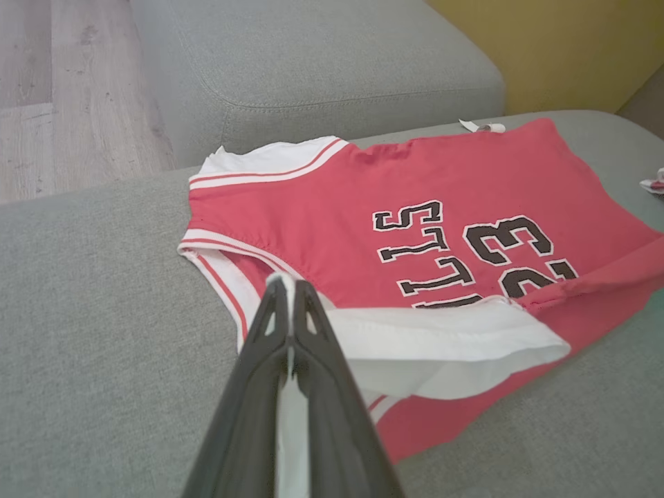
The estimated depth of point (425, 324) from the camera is 13 cm.
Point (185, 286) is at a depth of 21 cm.
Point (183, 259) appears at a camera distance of 23 cm.
